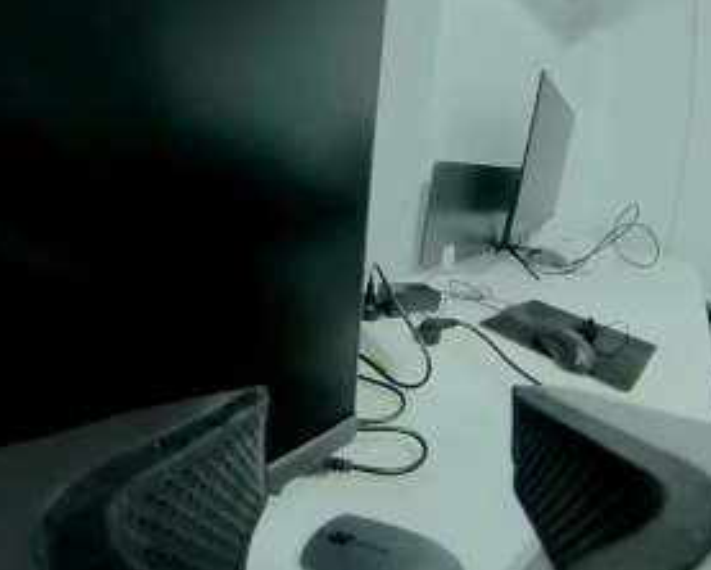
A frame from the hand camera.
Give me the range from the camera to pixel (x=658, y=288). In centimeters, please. 89.0
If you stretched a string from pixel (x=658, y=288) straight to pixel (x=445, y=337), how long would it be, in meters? 0.750
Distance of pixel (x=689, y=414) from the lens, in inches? 16.0
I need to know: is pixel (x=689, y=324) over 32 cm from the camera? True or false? true
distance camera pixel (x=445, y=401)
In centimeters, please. 44.1
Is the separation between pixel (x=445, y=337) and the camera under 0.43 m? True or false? false
